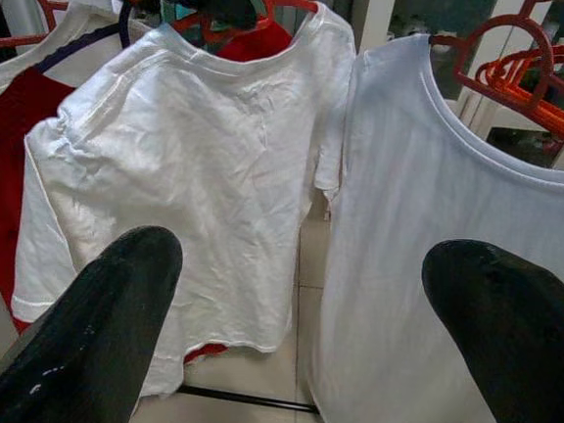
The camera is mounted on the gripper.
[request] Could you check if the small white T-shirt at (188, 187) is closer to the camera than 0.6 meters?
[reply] yes
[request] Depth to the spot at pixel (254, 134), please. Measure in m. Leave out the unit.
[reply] 0.44
